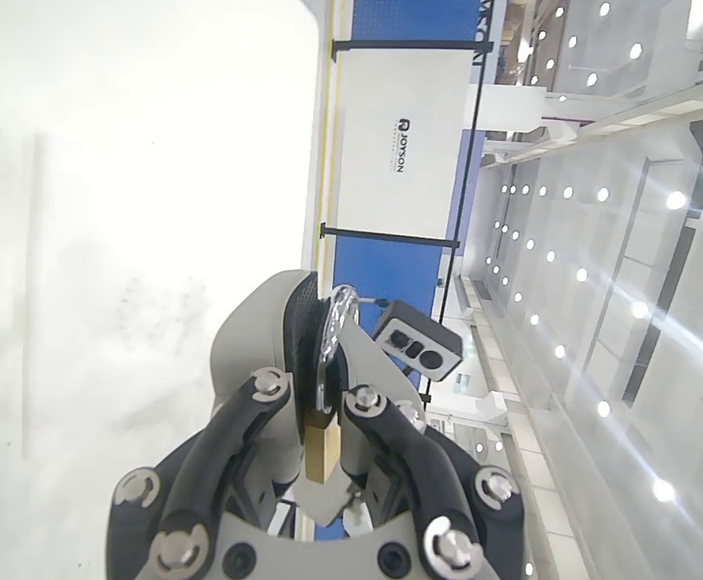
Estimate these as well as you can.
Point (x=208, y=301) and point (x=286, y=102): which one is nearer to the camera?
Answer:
point (x=208, y=301)
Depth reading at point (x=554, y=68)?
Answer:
7.998 meters
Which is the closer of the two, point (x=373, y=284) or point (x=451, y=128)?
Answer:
point (x=451, y=128)
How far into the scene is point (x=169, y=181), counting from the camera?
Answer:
0.303 meters
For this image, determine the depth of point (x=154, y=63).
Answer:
0.264 meters
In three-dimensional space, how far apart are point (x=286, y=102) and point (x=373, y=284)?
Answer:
2.814 meters
